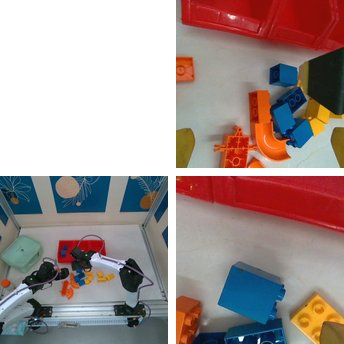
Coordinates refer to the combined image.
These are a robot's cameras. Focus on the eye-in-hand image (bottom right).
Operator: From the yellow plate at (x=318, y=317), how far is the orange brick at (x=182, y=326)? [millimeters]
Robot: The direct distance between the yellow plate at (x=318, y=317) and the orange brick at (x=182, y=326) works out to 108 millimeters.
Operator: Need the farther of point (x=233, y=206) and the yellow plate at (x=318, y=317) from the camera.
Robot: Between point (x=233, y=206) and the yellow plate at (x=318, y=317), the more distant from the lens is the yellow plate at (x=318, y=317).
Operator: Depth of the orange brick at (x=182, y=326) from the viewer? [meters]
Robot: The orange brick at (x=182, y=326) lies at roughly 0.146 meters from the camera.
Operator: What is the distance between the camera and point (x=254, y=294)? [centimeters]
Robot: The distance from the camera to point (x=254, y=294) is 14.0 centimeters.
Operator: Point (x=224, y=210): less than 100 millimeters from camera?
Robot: nope
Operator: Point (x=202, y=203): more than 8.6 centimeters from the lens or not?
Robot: yep
